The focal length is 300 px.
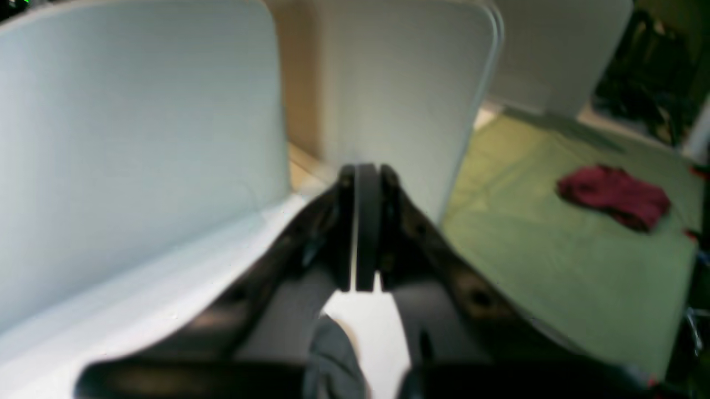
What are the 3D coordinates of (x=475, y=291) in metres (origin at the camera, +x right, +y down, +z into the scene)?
(0.025, 0.019, 0.065)

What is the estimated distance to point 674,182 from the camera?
2.977 feet

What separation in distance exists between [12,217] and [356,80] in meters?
0.580

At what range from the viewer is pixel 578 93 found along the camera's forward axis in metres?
1.112

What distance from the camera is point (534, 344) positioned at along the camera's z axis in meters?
0.054

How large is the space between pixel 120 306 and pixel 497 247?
2.415 ft

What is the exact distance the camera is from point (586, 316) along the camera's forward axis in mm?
545

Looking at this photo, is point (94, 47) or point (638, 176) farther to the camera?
point (638, 176)

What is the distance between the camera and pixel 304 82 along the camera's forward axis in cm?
71.6

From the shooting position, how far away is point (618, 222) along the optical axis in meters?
0.747

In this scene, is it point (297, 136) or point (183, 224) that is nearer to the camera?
point (183, 224)

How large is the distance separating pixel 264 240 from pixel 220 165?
0.570 feet

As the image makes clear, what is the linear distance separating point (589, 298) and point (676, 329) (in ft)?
0.479

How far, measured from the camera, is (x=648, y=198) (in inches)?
31.48

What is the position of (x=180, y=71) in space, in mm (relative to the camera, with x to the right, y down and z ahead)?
(-271, -197, 449)

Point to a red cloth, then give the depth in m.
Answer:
(613, 196), 0.803 m

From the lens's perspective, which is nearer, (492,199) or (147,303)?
(147,303)

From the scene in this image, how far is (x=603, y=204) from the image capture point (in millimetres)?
782
